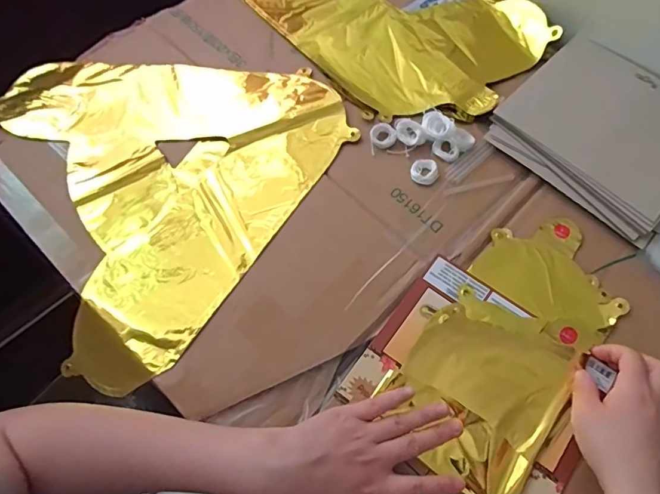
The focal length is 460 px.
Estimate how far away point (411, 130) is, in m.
0.480
